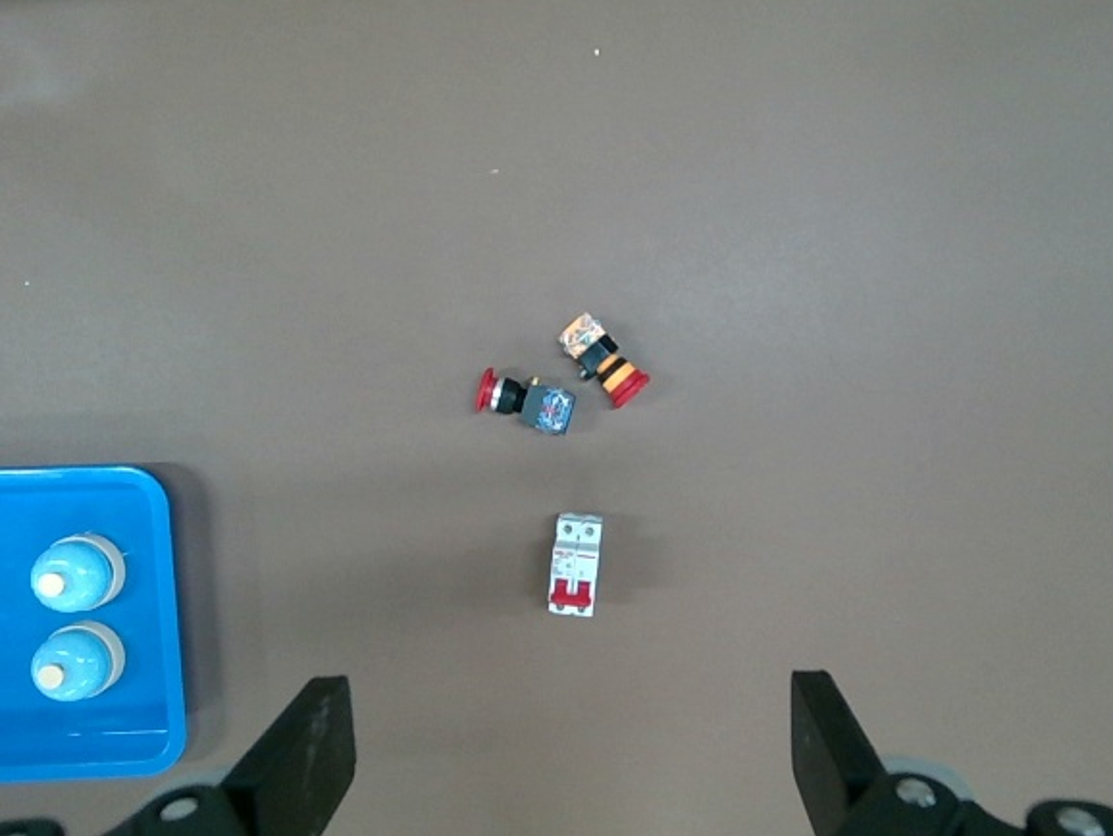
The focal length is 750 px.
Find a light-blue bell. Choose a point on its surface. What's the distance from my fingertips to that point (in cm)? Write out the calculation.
Where the fingertips would meet: pixel (571, 686), depth ≈ 16.4 cm
Light-blue bell: pixel (79, 571), depth ≈ 60.2 cm
Forward = object depth - fingertip depth = 60.2 - 16.4 = 43.8 cm
Right of the fingertips ≈ -43.0 cm
Down from the fingertips ≈ 6.7 cm
Total distance = √(forward² + right² + down²) = √(43.8² + (-43.0)² + 6.7²) = 61.7 cm
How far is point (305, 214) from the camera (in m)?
0.62
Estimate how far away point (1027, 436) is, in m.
0.63
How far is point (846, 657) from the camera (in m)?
0.65
